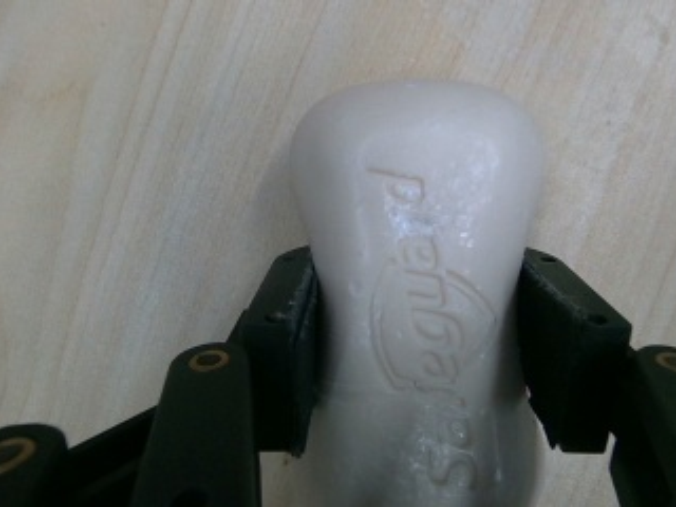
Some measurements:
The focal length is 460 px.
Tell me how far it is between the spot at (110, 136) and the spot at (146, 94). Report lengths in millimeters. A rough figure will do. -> Roughly 14 mm
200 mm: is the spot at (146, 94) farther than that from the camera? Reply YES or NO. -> NO
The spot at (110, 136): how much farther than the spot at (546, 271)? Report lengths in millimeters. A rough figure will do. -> Roughly 38 mm
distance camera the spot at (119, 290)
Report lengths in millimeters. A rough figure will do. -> Roughly 118 mm
